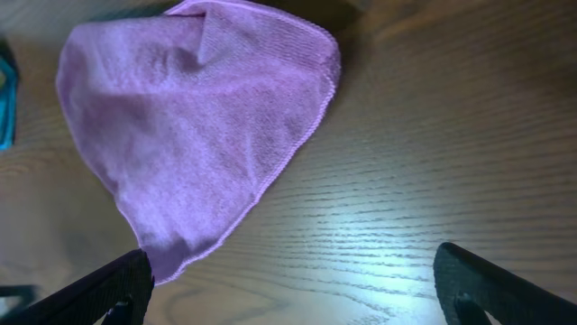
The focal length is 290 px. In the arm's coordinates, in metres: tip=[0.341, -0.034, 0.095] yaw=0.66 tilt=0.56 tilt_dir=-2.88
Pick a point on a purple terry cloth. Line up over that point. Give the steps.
Purple terry cloth: pixel (196, 85)
Where the gripper would land: (371, 183)
Error right in the image ≈ -0.135 m
Error up in the image ≈ 0.062 m
Image right, in the arm's axes = (cos(yaw), sin(yaw)) = (cos(0.66), sin(0.66)) = (0.790, 0.613)
Image up, in the arm's axes = (-sin(yaw), cos(yaw)) = (-0.613, 0.790)
Move = error right · image right + error up · image up = -0.135 · (0.790, 0.613) + 0.062 · (-0.613, 0.790) = (-0.145, -0.034) m
Target = tip + move = (0.341, -0.034) + (-0.145, -0.034) = (0.196, -0.068) m
Length of the move = √((-0.145)² + (-0.034)²) = 0.149 m
Lined up already (within 0.02 m)? 0.149 ≥ 0.02, so no
